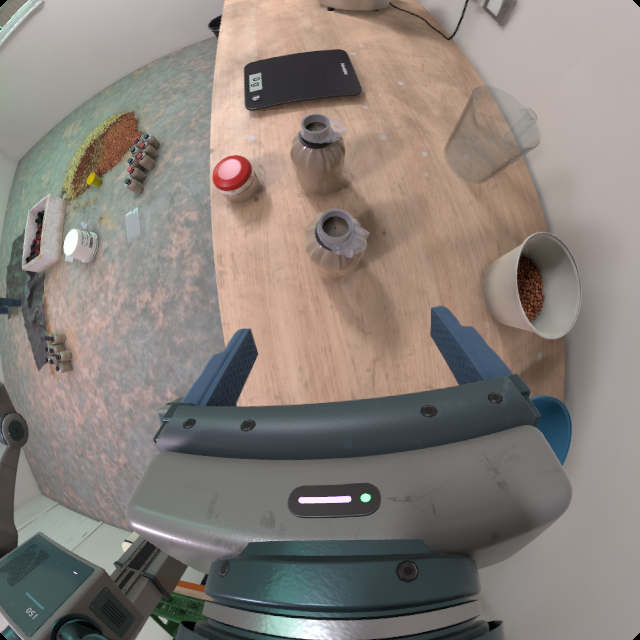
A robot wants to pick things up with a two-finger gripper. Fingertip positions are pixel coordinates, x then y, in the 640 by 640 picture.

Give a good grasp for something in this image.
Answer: [[326, 275], [341, 201]]

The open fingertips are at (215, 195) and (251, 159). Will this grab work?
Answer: Yes

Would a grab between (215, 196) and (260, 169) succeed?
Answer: Yes

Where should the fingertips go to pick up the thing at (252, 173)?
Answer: [[214, 195], [259, 165]]

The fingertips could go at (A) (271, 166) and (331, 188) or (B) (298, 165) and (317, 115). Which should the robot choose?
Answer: B

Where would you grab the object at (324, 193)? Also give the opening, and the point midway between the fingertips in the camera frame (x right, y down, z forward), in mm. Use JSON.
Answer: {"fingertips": [[282, 151], [354, 135]], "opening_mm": 89, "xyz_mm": [-1, -214, 276]}

